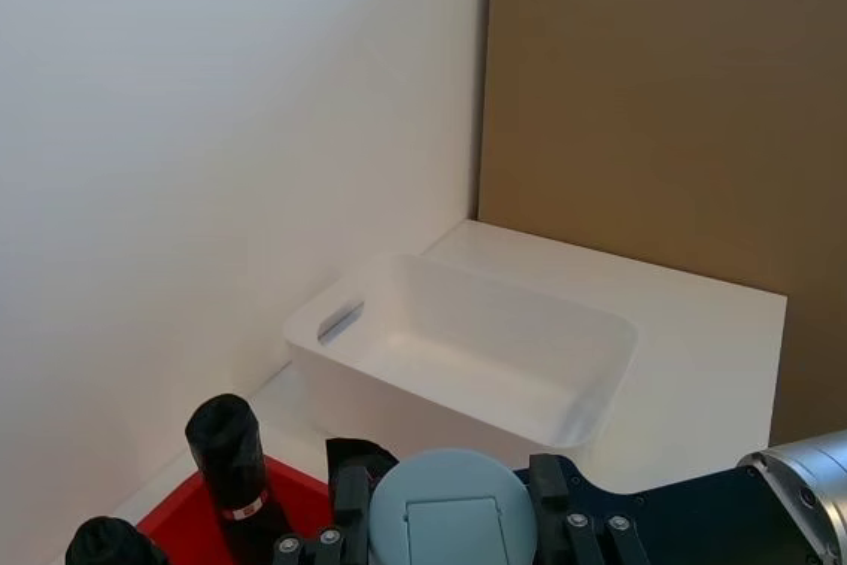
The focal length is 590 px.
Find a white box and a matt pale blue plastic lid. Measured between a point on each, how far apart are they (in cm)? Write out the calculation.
White box: pixel (421, 352), depth ≈ 69.1 cm
Matt pale blue plastic lid: pixel (451, 512), depth ≈ 17.2 cm
Difference across the image ≈ 1.5 cm
Depth difference = 69.1 - 17.2 = 51.9 cm
Straight-line distance = sqrt(difference across the image^2 + depth difference^2) = sqrt(1.5^2 + 51.9^2) = 51.9 cm
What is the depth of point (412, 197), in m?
0.833
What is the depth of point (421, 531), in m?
0.170
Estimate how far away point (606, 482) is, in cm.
54.2
